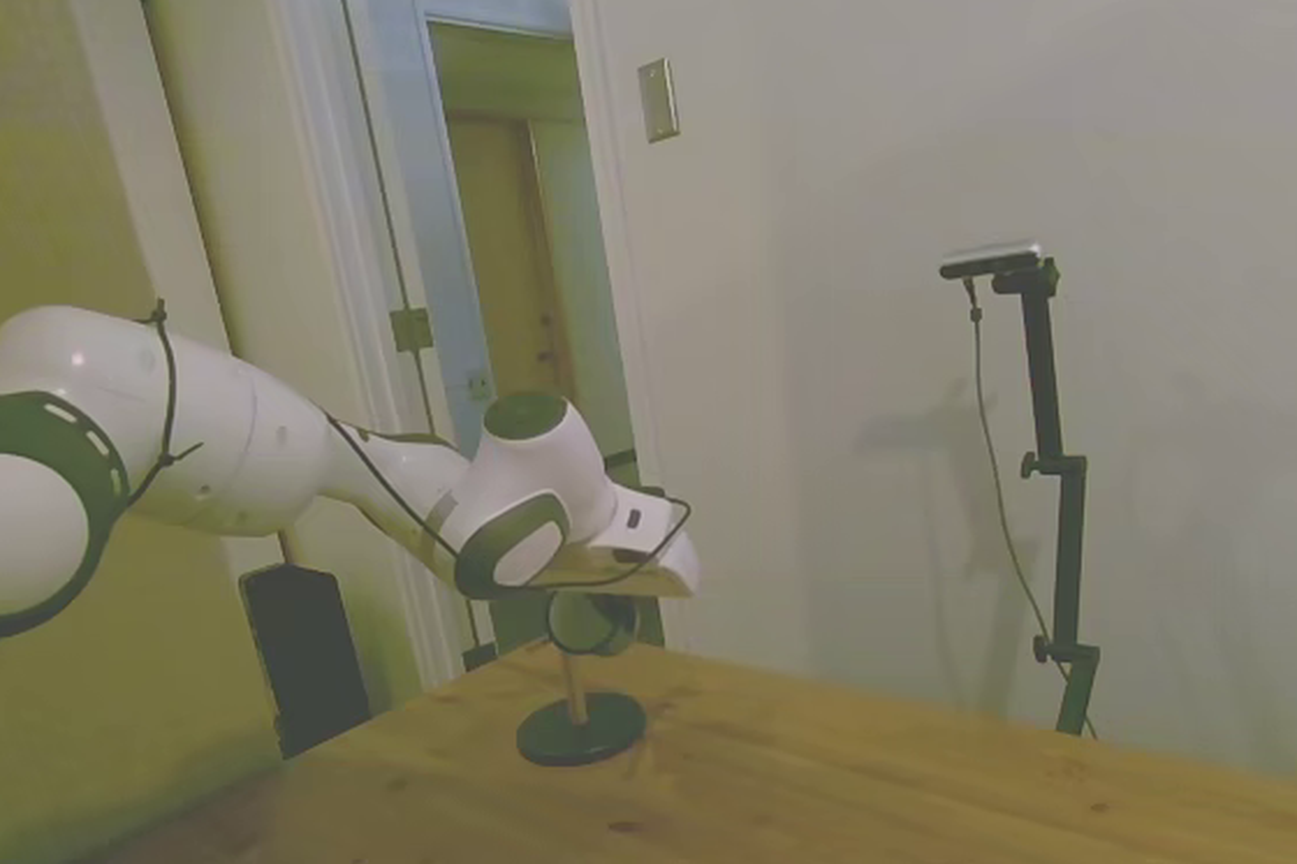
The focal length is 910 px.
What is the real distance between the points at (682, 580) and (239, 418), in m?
0.442
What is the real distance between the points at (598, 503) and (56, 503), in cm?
45.6
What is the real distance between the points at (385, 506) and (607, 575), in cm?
22.7
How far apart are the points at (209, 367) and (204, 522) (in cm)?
9.2
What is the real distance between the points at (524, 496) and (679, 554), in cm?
18.2
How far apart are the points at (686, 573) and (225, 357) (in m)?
0.453
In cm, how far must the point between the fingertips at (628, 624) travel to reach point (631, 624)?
2.5
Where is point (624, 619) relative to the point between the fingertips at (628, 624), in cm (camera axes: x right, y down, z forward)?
-0.3, -0.8, -3.0
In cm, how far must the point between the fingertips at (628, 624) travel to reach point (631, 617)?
3.9
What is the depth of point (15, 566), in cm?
38.0
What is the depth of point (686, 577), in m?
0.873
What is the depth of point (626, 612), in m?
0.969
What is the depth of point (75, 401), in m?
0.454
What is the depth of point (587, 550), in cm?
82.9
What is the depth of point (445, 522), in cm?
73.1
